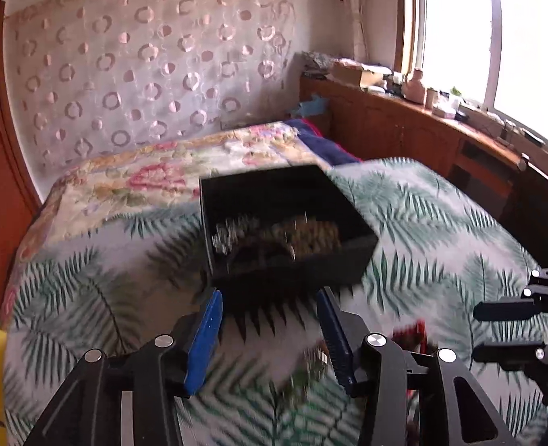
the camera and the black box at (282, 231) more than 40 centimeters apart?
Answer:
no
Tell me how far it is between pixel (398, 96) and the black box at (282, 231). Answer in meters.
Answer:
~1.702 meters
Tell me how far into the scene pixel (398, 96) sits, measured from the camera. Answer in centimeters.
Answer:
~141.2 centimeters
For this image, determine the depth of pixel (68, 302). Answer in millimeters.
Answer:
~180 millimeters
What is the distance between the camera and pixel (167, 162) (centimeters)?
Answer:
~107.3 centimeters
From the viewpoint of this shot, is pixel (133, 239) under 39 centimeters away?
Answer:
yes
